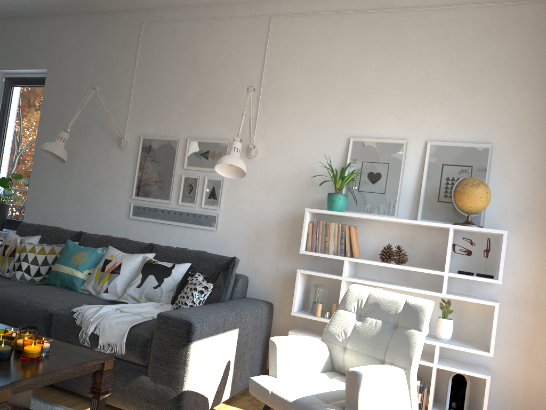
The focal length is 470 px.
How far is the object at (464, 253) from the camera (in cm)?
280.7
